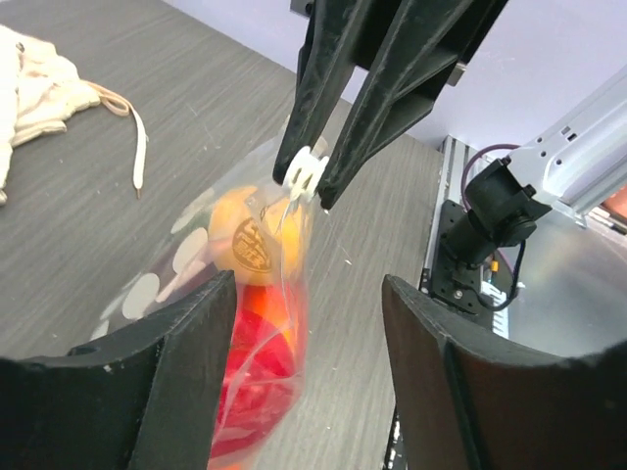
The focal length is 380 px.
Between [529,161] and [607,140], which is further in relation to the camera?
[529,161]

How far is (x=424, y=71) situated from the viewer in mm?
131

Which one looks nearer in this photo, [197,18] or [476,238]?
[476,238]

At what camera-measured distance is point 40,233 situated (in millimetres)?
362

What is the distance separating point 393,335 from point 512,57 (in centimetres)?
67.7

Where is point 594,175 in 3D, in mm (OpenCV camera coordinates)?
(510, -111, 690)

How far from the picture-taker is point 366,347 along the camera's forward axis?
0.412 metres

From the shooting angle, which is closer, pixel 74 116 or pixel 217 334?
pixel 217 334

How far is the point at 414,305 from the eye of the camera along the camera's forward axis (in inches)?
4.23

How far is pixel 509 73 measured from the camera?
2.142ft

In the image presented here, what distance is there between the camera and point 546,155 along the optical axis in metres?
0.404

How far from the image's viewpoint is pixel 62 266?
0.351 metres

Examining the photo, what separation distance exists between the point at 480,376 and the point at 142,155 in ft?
1.573

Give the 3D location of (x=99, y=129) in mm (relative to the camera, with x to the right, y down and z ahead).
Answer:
(-262, -131, 465)

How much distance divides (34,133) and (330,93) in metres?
0.434

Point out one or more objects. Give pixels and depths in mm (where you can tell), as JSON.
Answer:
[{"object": "table", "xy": [186, 147], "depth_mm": 499}, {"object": "bag", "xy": [246, 295]}]

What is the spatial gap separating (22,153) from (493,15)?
464 mm

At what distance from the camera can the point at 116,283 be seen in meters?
0.359
